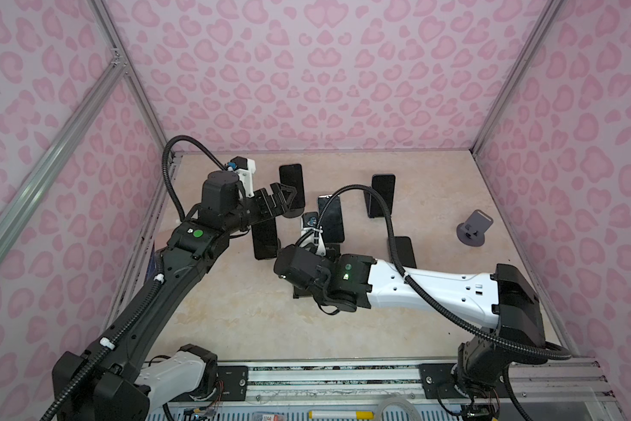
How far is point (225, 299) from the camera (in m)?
0.876
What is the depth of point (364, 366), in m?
0.781
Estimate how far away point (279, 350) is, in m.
0.805
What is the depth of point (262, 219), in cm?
67.1
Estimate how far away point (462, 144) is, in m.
1.256
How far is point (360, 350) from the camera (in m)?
0.801
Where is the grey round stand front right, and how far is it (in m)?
(471, 232), 0.957 m
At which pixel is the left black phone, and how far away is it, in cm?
(264, 236), 90.9 cm
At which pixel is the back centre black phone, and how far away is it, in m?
(291, 174), 0.972 m
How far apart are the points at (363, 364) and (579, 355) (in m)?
0.570
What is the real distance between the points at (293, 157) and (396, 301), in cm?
78.9
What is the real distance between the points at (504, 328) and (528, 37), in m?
0.892
